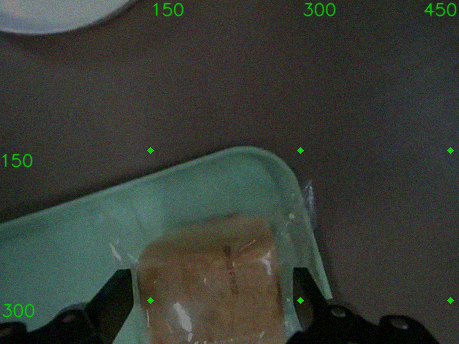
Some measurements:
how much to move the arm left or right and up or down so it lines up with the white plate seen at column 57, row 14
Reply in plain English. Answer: You'd go 0.093 m to the left and 0.146 m up.
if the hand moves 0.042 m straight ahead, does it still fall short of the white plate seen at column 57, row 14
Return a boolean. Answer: False
